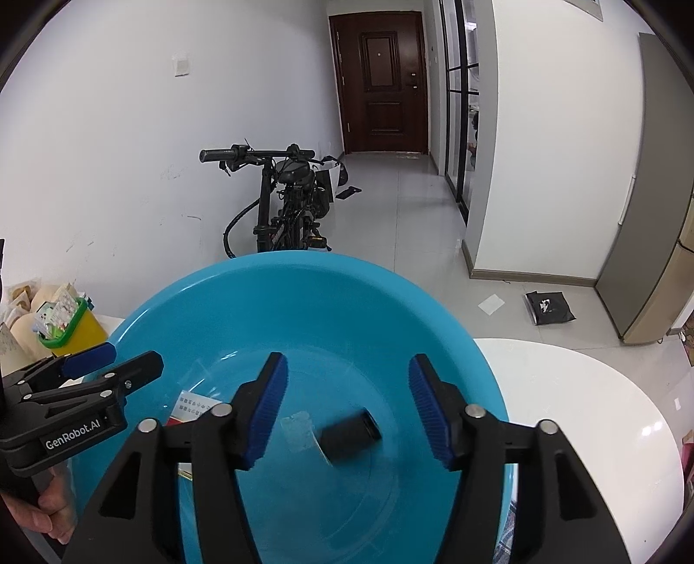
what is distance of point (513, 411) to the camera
Estimated at 20.3 cm.
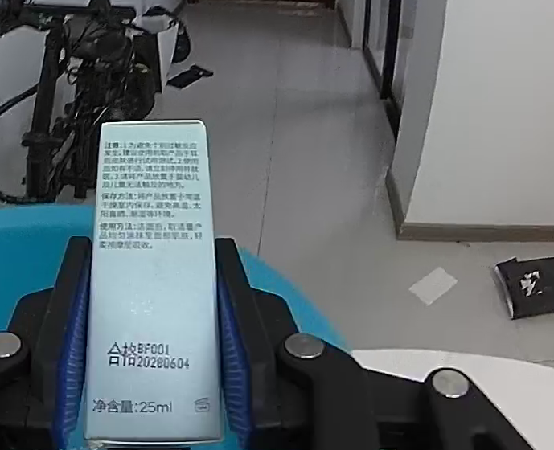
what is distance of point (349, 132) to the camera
Estimated at 210.6 cm.
